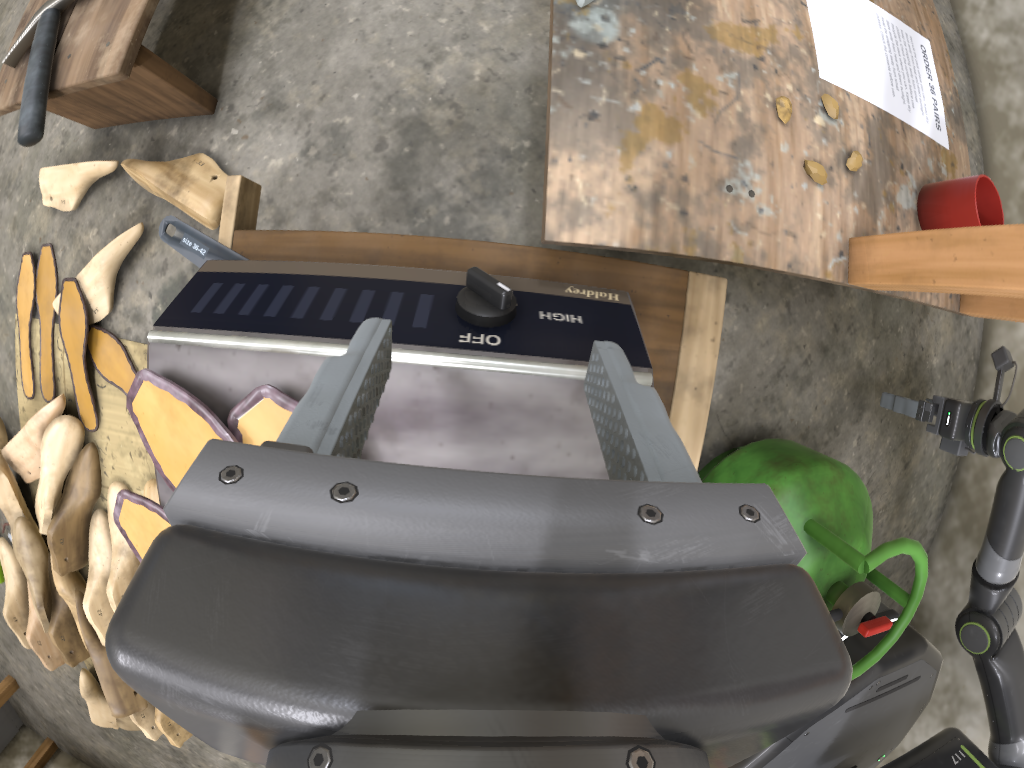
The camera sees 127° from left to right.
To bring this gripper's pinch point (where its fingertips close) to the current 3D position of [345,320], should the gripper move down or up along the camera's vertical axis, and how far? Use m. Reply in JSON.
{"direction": "up", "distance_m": 0.028}

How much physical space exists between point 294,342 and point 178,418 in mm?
91

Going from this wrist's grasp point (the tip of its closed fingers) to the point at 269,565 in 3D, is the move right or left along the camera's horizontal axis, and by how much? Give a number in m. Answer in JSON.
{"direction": "left", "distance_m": 0.026}

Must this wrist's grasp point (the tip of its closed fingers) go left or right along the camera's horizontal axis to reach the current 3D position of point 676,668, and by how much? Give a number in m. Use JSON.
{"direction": "right", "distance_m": 0.028}

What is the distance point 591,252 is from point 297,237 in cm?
33.9

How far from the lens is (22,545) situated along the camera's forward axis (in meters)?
0.469

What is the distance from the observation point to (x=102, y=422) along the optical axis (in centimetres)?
51.8

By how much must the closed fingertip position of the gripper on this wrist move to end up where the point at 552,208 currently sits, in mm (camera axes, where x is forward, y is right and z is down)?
(122, 34, -103)

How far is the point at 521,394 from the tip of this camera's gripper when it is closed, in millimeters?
102

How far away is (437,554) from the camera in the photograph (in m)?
0.062

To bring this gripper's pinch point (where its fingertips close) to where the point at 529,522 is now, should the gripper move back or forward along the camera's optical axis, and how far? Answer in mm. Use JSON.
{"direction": "back", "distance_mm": 94}

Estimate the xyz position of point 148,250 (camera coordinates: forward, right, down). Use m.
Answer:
(0.487, -0.508, -0.186)

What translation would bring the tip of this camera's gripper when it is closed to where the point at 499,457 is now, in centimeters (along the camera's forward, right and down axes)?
(10.5, 0.0, 5.4)

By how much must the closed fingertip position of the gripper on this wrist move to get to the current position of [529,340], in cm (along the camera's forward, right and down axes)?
(11.4, 1.8, -1.5)

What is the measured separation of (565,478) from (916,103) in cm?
55.1

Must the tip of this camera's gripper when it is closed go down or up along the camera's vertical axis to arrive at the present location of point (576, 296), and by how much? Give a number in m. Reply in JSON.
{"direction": "up", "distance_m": 0.051}

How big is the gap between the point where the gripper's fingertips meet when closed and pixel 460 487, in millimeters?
94

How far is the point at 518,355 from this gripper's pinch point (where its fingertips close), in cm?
10.4

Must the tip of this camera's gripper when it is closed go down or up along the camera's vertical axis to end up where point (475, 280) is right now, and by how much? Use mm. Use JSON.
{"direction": "up", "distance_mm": 54}

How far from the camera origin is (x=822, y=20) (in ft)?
0.869
